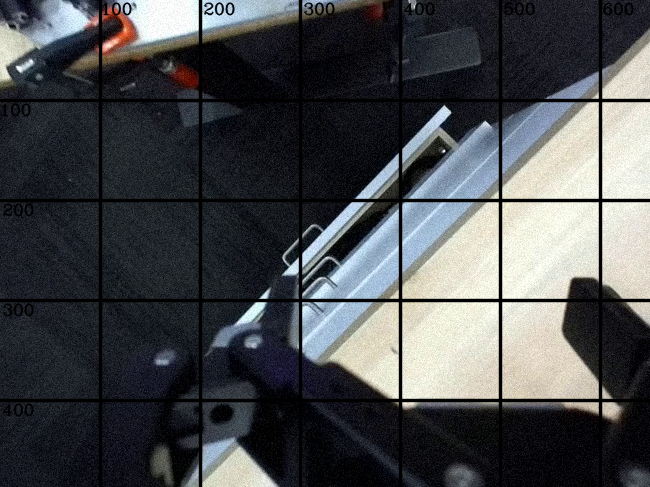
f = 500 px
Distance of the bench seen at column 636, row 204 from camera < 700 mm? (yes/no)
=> Yes
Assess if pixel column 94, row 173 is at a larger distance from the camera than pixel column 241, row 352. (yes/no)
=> Yes
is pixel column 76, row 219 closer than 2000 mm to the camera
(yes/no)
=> Yes
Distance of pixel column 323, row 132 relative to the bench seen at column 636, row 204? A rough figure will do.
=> Roughly 915 mm
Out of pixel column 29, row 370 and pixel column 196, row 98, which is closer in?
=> Pixel column 196, row 98
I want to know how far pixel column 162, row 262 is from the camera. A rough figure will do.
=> Roughly 1245 mm
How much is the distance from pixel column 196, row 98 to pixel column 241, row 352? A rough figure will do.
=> Roughly 1077 mm
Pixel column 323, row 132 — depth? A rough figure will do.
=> Roughly 1154 mm
